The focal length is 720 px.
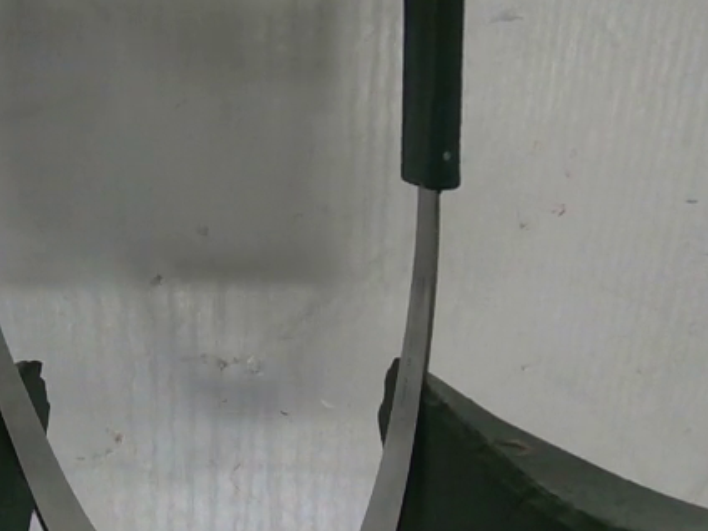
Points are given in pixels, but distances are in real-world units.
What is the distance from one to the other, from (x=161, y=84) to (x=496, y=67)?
0.073 metres

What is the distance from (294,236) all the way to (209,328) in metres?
0.032

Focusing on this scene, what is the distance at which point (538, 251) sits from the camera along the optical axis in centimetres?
18.6

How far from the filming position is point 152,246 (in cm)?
16.6

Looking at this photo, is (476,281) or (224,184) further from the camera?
(476,281)

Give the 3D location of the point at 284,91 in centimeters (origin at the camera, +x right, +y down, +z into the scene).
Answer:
(-1.6, -3.8, 15.9)

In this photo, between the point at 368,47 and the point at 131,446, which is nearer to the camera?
the point at 368,47

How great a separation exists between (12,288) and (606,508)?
13.8 cm

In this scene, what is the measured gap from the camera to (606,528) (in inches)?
2.80

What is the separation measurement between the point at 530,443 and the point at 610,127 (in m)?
0.097

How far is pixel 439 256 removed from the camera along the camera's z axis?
0.181 metres

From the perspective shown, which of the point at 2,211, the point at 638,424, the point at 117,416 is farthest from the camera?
the point at 638,424

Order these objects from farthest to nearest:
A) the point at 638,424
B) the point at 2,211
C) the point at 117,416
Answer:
the point at 638,424
the point at 117,416
the point at 2,211

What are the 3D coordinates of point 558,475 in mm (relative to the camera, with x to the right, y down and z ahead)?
(24, 26, 92)

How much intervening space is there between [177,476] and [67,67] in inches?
4.38

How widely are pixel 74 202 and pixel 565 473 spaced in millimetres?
118

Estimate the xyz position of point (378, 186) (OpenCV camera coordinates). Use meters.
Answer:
(0.005, -0.018, 0.171)

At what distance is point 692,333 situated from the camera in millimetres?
203

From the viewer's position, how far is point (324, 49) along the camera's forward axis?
0.157 m

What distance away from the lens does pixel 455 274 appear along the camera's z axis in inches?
7.23

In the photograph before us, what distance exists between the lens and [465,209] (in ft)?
0.583

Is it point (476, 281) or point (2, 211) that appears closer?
point (2, 211)

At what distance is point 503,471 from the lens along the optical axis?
0.302ft
